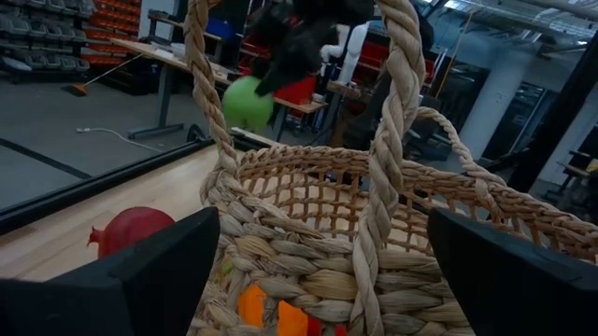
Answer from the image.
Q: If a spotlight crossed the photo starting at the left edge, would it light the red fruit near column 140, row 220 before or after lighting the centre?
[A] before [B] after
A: A
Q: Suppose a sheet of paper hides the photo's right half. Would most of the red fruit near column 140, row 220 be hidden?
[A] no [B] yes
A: A
